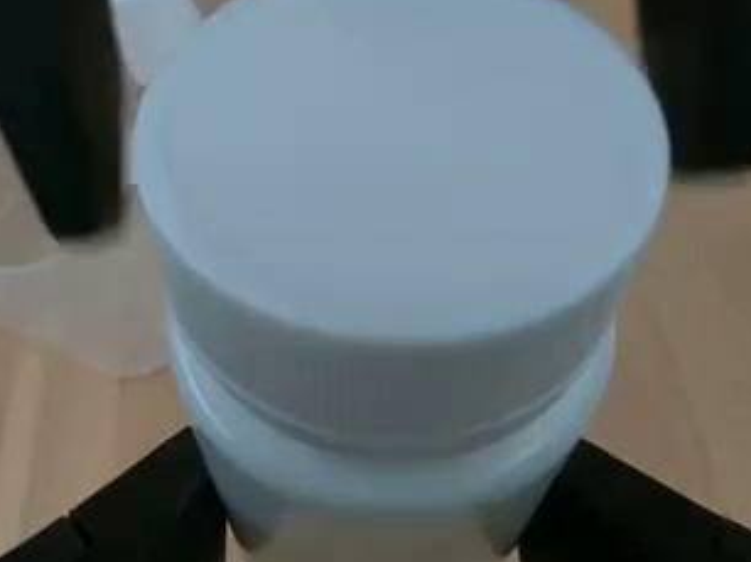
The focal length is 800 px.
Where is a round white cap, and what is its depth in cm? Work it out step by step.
Position in the image: (401, 150)
Edges: (146, 207), (661, 207)
Apparent span = 661 - 146 = 515 px
True span: about 3.5 cm
Distance from the camera = focal length * true span / apparent span = 800 * 3.5 / 515 = 5.4 cm
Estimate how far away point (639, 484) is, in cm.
8.2
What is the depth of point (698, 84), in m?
0.076
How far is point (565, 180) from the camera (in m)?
0.055
